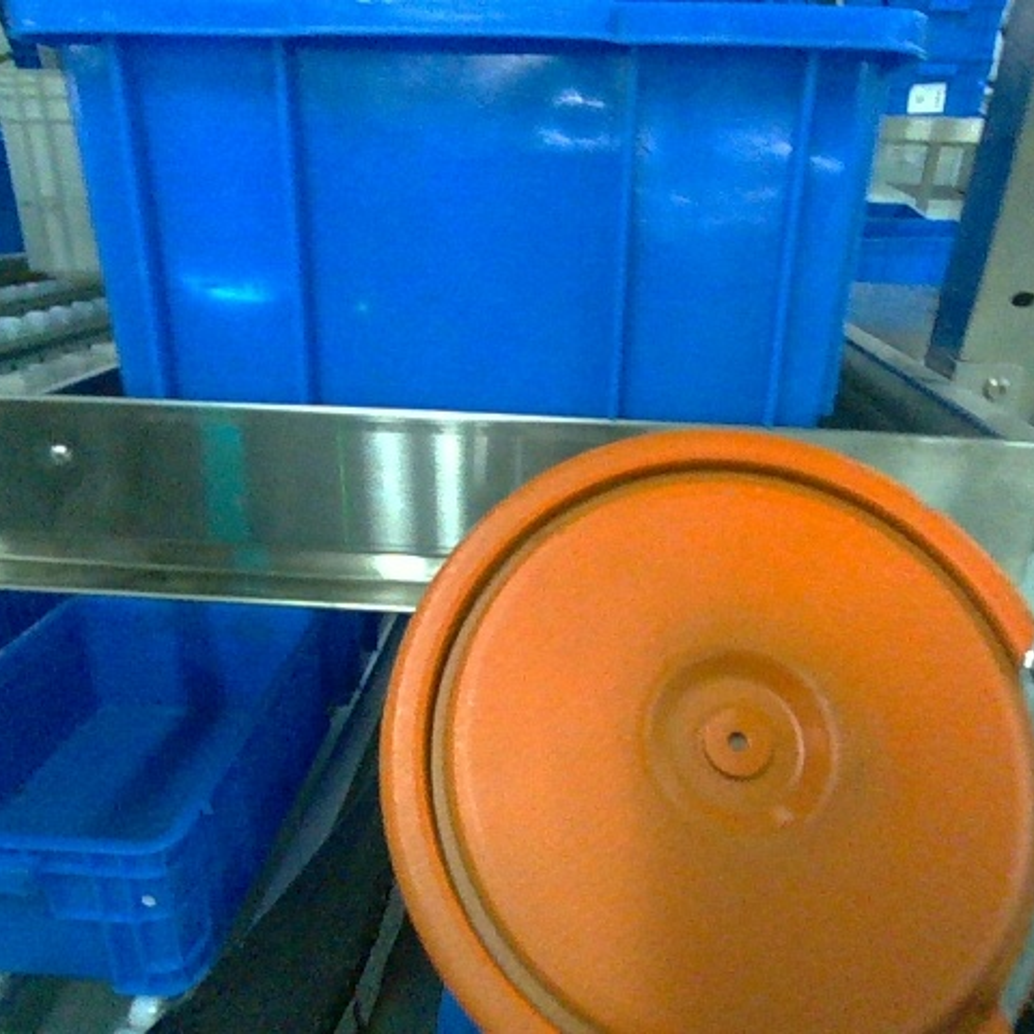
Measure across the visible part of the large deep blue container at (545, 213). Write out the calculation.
True size: about 31.8 cm
Edges: (91, 213), (862, 213)
Size in the image = 862 - 91 = 771 px
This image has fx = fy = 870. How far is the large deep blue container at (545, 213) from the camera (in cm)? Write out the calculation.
Depth = focal length * true size / size in the image = 870 * 31.8 / 771 = 35.9 cm
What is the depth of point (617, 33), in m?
0.31
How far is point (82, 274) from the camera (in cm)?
102.2
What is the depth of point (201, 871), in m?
0.73
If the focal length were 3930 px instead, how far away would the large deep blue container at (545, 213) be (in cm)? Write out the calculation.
Depth = focal length * true size / size in the image = 3930 * 31.8 / 771 = 162.1 cm
